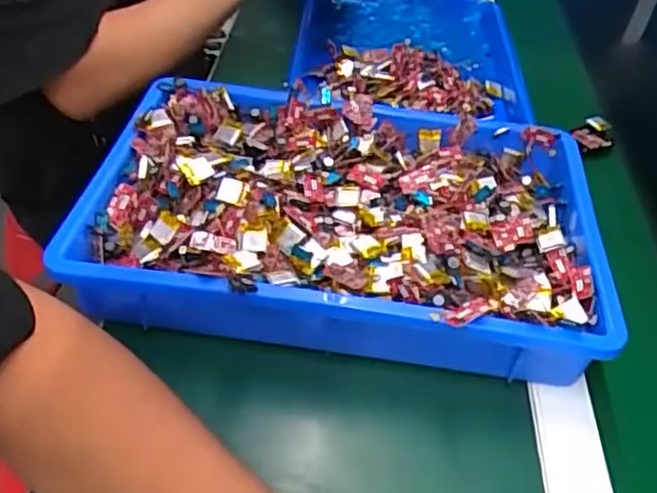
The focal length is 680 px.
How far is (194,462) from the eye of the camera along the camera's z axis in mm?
330

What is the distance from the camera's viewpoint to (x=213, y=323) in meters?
0.451

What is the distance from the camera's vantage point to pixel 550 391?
1.494 feet

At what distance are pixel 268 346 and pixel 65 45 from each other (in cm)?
36.3

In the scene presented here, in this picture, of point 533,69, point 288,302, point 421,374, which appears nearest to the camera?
point 288,302

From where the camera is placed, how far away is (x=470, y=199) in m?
0.528

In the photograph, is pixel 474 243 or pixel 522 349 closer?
pixel 522 349

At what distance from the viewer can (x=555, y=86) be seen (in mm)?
1315

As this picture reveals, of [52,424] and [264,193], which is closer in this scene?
[52,424]

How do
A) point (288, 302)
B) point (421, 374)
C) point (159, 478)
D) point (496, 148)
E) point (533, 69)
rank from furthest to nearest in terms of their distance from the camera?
point (533, 69), point (496, 148), point (421, 374), point (288, 302), point (159, 478)

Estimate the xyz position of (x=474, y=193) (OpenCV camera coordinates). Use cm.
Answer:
(11.5, -4.2, 53.1)

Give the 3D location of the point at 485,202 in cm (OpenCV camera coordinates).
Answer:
(12.2, -3.4, 52.4)

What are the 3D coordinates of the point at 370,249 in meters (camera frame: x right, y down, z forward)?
(0.029, 0.002, 0.461)

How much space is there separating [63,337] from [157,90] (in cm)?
27.5

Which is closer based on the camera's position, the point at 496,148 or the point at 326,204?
the point at 326,204

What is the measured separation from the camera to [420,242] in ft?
1.545

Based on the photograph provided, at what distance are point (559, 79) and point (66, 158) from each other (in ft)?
3.073

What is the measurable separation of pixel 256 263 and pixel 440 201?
165 mm

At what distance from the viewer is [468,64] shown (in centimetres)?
77.9

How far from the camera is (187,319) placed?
452 mm

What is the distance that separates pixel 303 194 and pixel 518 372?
0.199 meters

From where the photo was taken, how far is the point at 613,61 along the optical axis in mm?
1303

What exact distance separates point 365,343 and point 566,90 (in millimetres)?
1041
